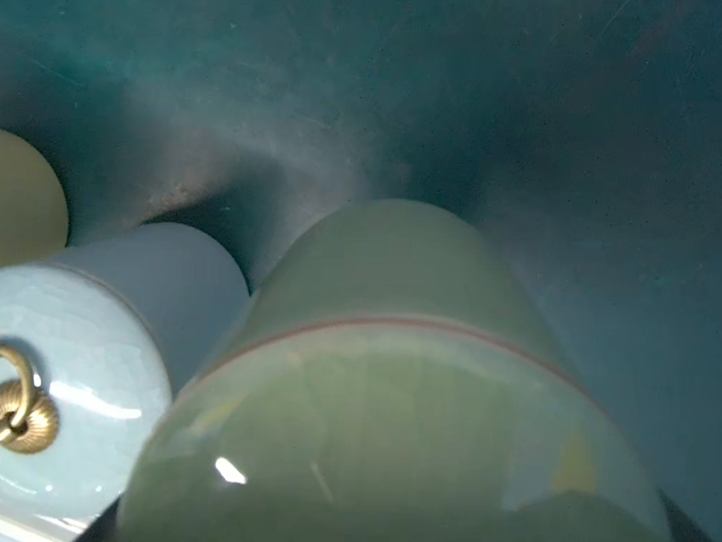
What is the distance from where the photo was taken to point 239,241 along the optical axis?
22.9 centimetres

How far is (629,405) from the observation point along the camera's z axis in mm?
232

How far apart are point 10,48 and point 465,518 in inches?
10.46

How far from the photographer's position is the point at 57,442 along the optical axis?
0.145 metres

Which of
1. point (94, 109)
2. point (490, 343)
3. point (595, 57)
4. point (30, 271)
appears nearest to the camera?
point (490, 343)

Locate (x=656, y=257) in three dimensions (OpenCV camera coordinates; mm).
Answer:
(135, -6, 216)

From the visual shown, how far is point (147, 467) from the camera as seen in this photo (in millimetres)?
69

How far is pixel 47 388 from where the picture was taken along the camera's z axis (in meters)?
0.141

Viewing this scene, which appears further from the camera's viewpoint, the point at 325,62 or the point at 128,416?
the point at 325,62

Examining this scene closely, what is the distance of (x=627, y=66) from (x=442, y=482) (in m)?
0.204

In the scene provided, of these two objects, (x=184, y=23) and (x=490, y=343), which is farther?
(x=184, y=23)

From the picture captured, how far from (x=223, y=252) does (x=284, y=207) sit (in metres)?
0.035

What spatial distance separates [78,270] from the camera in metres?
0.149

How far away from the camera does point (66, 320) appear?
0.462 ft

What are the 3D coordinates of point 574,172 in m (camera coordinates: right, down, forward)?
(0.096, -0.041, 0.210)

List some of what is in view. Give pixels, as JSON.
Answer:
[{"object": "green tea canister", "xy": [394, 420]}]

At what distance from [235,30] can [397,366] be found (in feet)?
0.635

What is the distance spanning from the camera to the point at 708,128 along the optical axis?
20.2 centimetres
